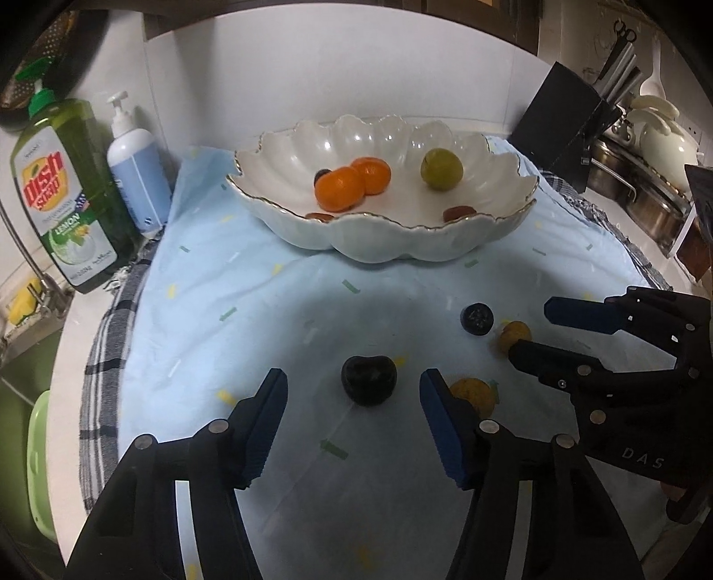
The surface at 229,457: less than 10 cm from camera? Format: JSON
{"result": true}

The surface at 472,313: less than 7 cm from camera? Format: JSON
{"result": false}

The surface at 206,377: less than 10 cm from camera? Format: JSON
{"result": false}

The surface at 489,374: less than 23 cm from camera? Format: JSON
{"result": true}

The surface at 442,176: less than 20 cm from camera? Format: JSON
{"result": false}

The surface at 540,148: less than 70 cm from camera? Format: JSON
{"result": true}

